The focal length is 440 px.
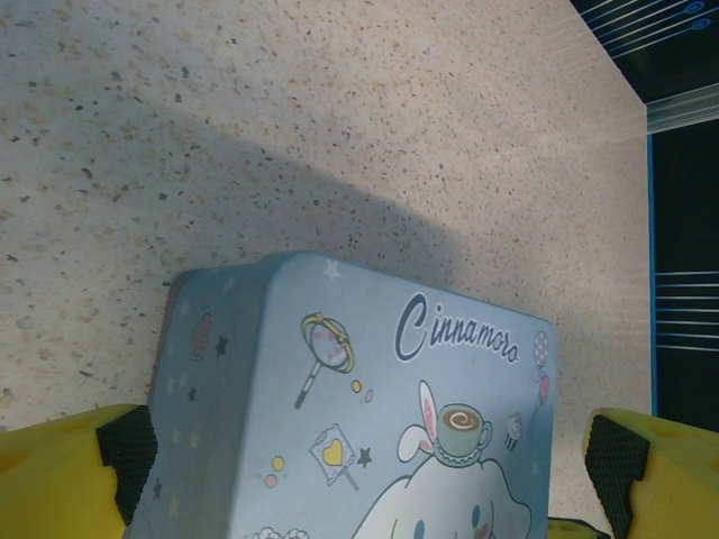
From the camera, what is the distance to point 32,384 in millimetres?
136

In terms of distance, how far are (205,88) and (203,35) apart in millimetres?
22

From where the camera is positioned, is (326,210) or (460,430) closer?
(460,430)

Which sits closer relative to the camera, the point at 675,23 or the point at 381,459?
the point at 381,459

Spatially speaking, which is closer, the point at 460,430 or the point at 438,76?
the point at 460,430

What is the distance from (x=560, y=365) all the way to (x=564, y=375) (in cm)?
1.5

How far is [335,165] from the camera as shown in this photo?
0.227 m

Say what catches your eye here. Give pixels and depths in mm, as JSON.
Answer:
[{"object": "tin", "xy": [371, 382], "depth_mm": 133}]

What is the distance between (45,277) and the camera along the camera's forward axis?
0.140m

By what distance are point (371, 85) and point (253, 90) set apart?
8.0 cm

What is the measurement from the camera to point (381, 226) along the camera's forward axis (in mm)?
248

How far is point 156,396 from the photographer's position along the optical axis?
157 millimetres

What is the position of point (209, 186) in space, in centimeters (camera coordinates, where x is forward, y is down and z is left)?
(18.0, -3.4, 6.2)

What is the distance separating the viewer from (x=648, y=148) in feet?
2.302

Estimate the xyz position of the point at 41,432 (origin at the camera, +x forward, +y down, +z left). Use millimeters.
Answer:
(77, 29, 56)

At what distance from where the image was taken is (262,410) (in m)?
0.108

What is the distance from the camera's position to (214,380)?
0.124 m

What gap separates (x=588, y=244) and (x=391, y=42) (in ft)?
1.061
